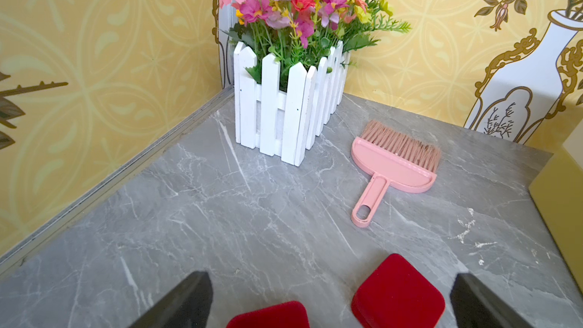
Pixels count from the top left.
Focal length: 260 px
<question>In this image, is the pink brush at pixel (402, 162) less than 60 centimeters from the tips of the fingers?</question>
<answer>yes</answer>
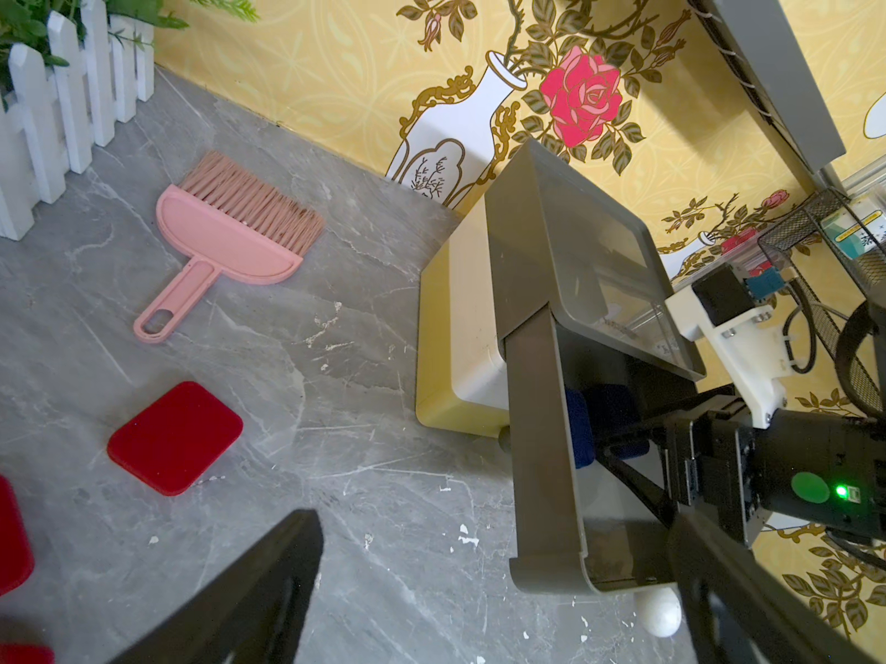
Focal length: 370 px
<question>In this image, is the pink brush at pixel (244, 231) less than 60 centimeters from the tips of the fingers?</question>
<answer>yes</answer>
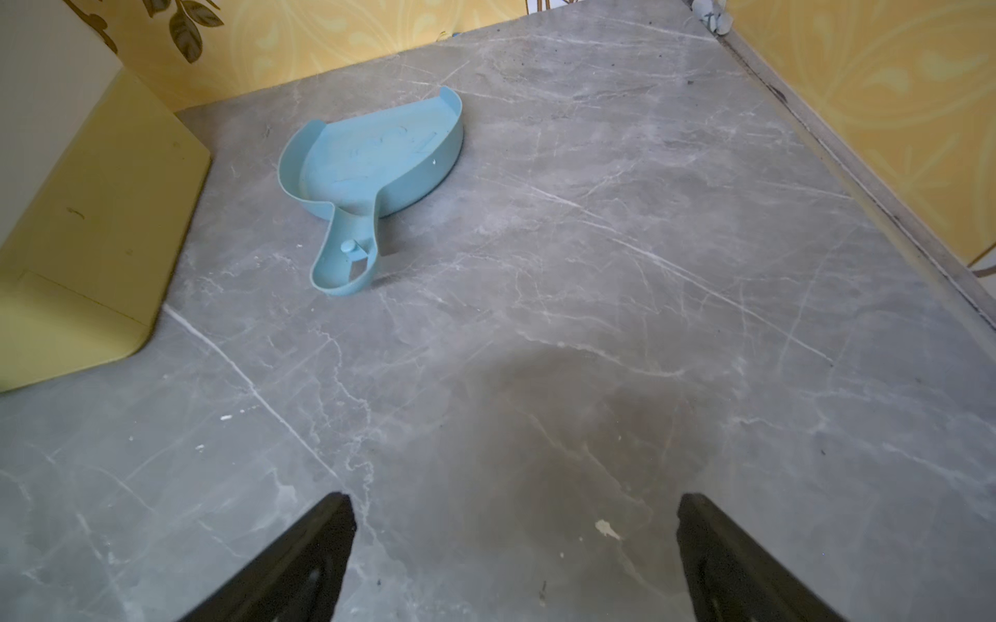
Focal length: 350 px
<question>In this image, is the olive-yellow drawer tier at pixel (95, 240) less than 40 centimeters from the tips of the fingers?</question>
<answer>yes</answer>
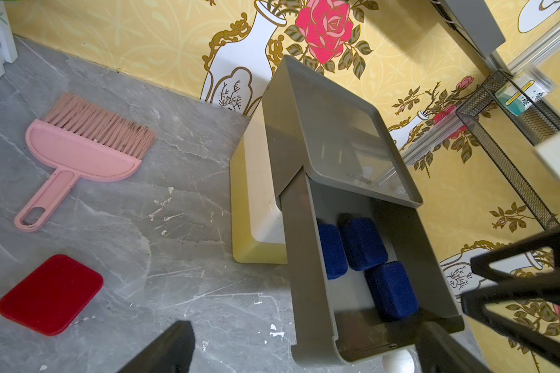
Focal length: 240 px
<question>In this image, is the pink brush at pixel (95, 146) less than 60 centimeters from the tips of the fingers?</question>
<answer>yes</answer>
